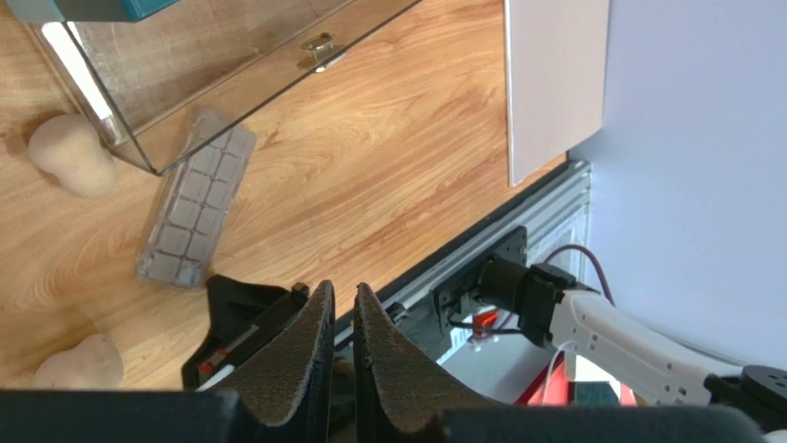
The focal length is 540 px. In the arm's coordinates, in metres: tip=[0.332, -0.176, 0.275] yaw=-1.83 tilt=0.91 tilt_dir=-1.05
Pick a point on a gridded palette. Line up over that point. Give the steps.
Gridded palette: pixel (191, 218)
Spot straight below the gripper: (75, 172)
Gap right in the picture ≈ 0.083 m
Gap up in the picture ≈ -0.047 m
Picture right, in the arm's axes = (cos(yaw), sin(yaw)) = (cos(-1.83), sin(-1.83)) = (-0.256, -0.967)
Picture up, in the arm's axes = (-sin(yaw), cos(yaw)) = (0.967, -0.256)
Move = gap right × picture right + gap up × picture up = 0.083 × (-0.256, -0.967) + (-0.047) × (0.967, -0.256) = (-0.067, -0.068) m
New position = tip + move = (0.332, -0.176) + (-0.067, -0.068) = (0.265, -0.244) m
Length of the move = √((-0.067)² + (-0.068)²) = 0.095 m
Lined up already (within 0.02 m)? 0.095 ≥ 0.02, so no
